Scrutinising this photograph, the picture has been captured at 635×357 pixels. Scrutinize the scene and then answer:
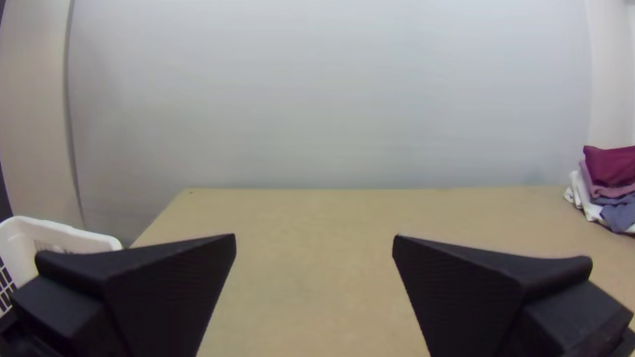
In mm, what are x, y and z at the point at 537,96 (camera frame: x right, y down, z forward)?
(688, -252, 597)

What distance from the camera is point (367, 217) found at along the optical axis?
41.2 cm

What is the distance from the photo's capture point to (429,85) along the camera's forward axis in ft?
1.84

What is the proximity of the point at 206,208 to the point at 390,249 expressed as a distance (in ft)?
0.95

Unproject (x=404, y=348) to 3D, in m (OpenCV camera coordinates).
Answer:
(0.074, 0.145, 0.186)

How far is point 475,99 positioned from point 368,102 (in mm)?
297

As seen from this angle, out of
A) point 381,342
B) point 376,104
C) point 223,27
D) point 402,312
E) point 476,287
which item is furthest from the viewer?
point 376,104

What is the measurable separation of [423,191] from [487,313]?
0.50 metres

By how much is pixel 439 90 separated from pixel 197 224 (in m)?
0.58

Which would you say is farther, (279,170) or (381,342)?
(279,170)

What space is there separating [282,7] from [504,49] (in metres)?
0.59

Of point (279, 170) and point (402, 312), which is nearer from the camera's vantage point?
point (402, 312)

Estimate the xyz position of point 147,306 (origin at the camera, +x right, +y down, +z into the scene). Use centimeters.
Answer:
(-4.2, 3.2, 5.1)

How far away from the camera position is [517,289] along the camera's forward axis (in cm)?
4.4

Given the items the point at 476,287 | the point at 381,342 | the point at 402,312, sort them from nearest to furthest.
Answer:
the point at 476,287
the point at 381,342
the point at 402,312

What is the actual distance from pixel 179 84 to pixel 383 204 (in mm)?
484

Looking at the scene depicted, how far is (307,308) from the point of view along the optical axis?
0.767 ft

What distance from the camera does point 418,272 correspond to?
0.09m

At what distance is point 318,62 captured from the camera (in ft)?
1.71

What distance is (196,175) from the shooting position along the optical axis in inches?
22.54

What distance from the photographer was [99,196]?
0.56m

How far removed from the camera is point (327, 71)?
530mm

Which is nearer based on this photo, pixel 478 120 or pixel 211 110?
pixel 211 110
